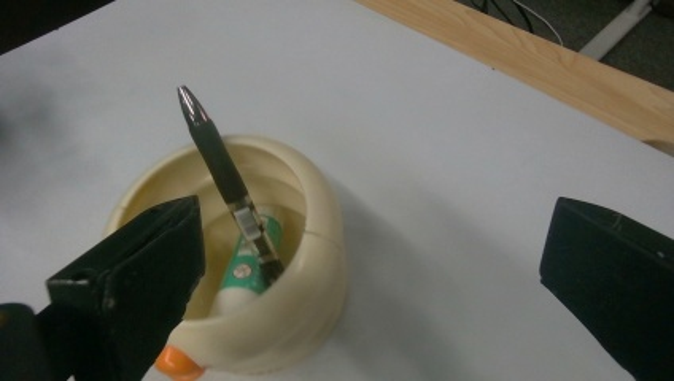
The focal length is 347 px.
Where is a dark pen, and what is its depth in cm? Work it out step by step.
Position in the image: (226, 181)
Opposite edges: (218, 189), (241, 177)
Apparent size = √((241 - 218)² + (189 - 177)²) = 26 px
True size ≈ 1.1 cm
Depth = focal length × true size / apparent size = 347 × 1.1 / 26 = 14.7 cm
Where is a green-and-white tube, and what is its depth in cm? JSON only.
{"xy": [247, 269], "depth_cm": 18.0}
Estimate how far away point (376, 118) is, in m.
0.29
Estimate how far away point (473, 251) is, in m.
0.23
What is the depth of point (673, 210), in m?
0.23
